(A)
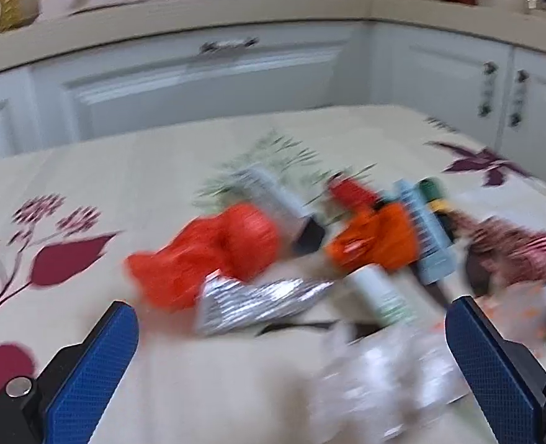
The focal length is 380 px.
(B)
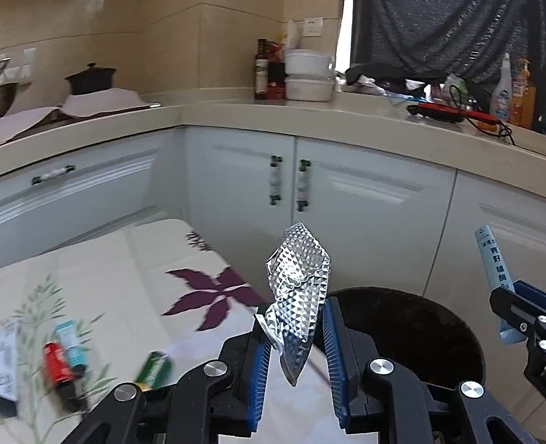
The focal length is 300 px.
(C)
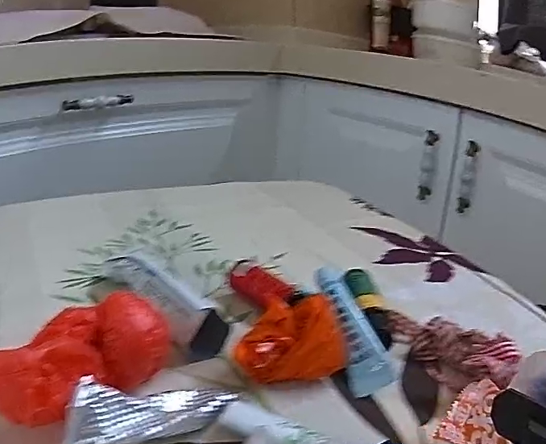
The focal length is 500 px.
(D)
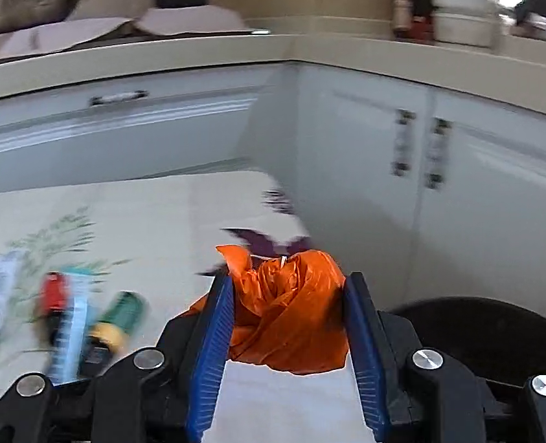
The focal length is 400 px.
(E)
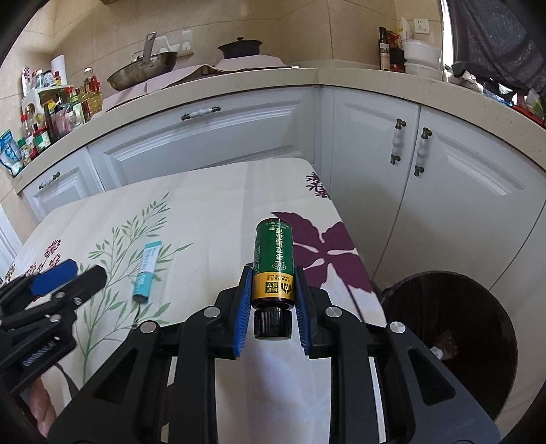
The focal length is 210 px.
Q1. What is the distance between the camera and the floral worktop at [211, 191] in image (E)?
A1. about 0.304 m

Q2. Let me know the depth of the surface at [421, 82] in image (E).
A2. about 0.278 m

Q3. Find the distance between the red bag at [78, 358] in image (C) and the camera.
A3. about 0.185 m

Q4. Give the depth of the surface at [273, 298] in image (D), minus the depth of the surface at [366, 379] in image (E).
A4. 0.073 m

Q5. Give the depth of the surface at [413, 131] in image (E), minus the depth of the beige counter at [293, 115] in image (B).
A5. -0.219 m

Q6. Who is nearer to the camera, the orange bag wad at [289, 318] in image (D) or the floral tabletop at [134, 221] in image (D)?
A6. the orange bag wad

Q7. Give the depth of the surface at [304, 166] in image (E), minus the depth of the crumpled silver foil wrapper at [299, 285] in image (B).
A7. 0.217 m

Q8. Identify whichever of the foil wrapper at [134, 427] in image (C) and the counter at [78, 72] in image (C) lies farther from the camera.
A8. the counter

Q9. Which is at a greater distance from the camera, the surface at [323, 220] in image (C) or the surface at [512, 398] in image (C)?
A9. the surface at [323, 220] in image (C)

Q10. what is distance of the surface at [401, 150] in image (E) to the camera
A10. about 0.428 m

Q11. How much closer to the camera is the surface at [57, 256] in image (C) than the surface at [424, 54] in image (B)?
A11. 0.521 m

